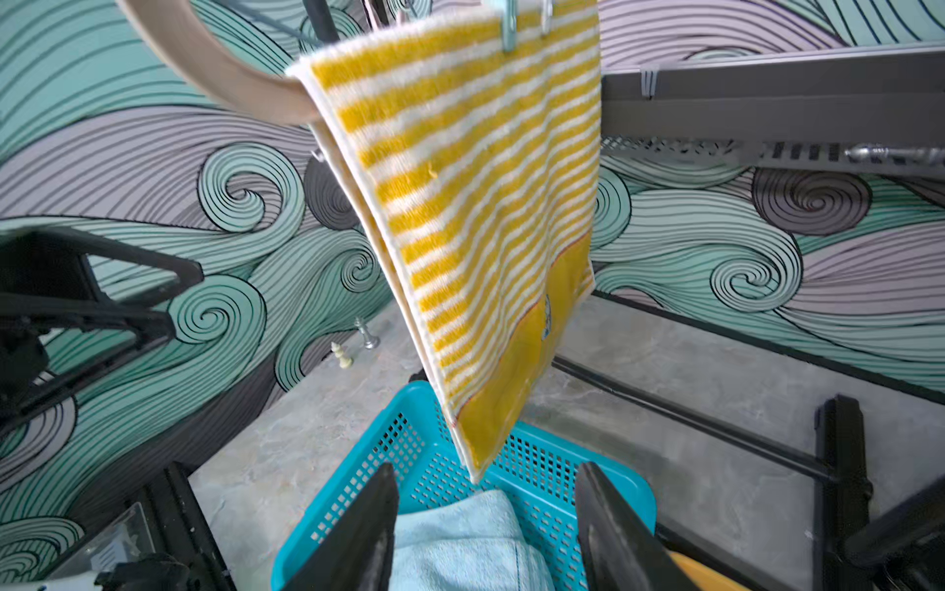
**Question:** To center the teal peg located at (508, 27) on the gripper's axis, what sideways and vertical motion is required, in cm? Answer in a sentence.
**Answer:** The in-plane displacement from the gripper axis to the teal peg located at (508, 27) amounts to 1.4 cm to the right and 13.2 cm up.

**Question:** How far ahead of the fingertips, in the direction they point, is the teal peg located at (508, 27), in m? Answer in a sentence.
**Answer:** In the pointing direction, the distance still to close between the jaws and the teal peg located at (508, 27) is 0.186 m.

